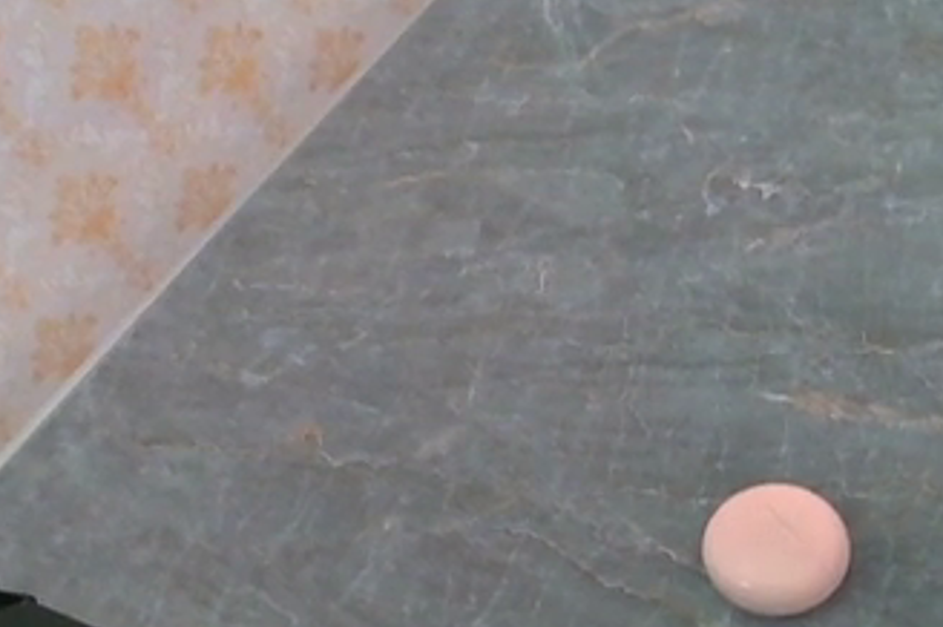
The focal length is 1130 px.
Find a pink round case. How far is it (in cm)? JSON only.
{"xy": [777, 550], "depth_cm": 39.5}
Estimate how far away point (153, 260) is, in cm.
78.4
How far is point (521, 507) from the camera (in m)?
0.480
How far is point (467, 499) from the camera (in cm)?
49.6
